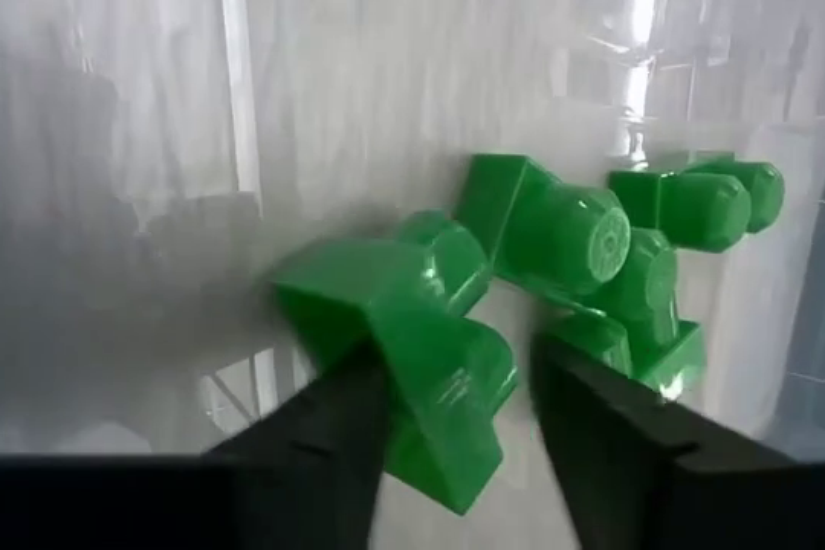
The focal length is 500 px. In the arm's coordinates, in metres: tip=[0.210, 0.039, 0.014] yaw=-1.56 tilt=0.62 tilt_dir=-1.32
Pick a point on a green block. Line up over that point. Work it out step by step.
Green block: at (408, 339)
Spot straight below the gripper: (457, 357)
Gap right in the image ≈ -0.013 m
Gap up in the image ≈ 0.007 m
Image right, in the arm's axes = (cos(yaw), sin(yaw)) = (cos(-1.56), sin(-1.56)) = (0.011, -1.000)
Image up, in the arm's axes = (-sin(yaw), cos(yaw)) = (1.000, 0.011)
Move = gap right × image right + gap up × image up = -0.013 × (0.011, -1.000) + 0.007 × (1.000, 0.011) = (0.007, 0.013) m
New position = tip + move = (0.210, 0.039) + (0.007, 0.013) = (0.217, 0.052) m
Distance to move = √(0.007² + 0.013²) = 0.015 m
Lined up to begin with (within 0.02 m)? 0.015 < 0.02, so yes
